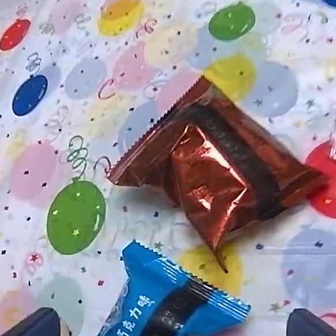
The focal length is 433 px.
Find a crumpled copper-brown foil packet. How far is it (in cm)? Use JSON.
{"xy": [213, 167], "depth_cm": 21.2}
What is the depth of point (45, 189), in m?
0.300
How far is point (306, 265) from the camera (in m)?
0.221
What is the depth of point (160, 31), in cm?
33.6
